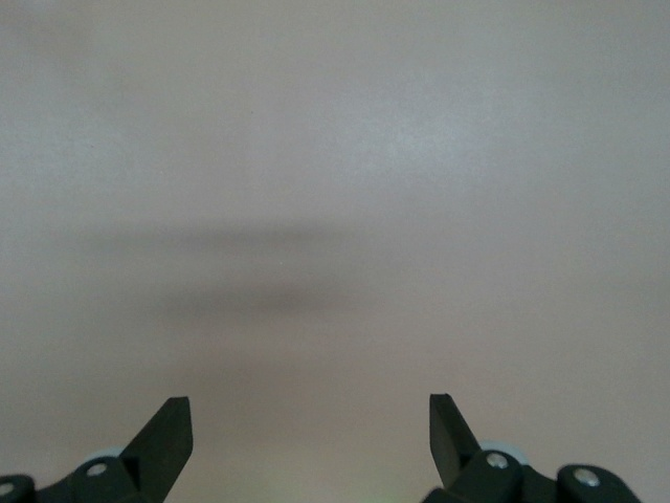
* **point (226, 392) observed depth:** 642 millimetres
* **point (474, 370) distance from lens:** 630 millimetres
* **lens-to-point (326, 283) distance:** 612 millimetres
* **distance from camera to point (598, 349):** 618 millimetres
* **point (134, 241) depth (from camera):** 604 millimetres
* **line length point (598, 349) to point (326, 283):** 431 millimetres
